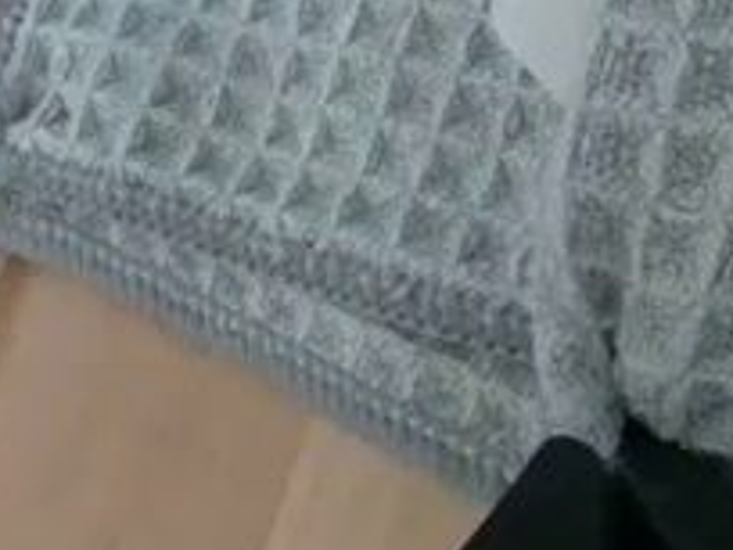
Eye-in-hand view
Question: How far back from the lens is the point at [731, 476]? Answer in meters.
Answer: 0.094 m.

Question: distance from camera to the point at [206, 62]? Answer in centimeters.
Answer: 14.0 cm.

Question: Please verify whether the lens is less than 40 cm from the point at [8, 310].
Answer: Yes.

